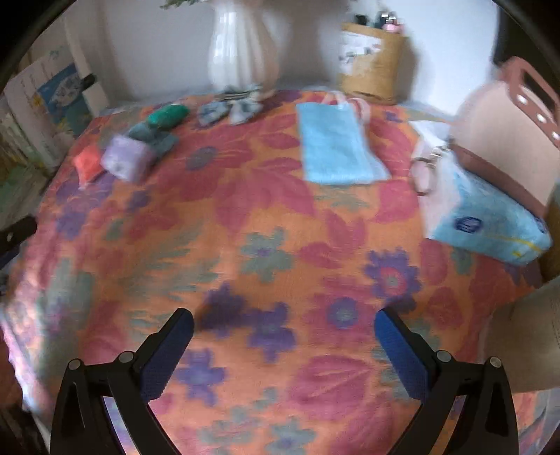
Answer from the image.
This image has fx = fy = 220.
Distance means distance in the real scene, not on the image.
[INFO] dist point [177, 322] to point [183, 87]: 44.4 cm
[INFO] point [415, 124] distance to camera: 12.5 cm
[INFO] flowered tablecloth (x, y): [245, 245]
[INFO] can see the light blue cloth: yes
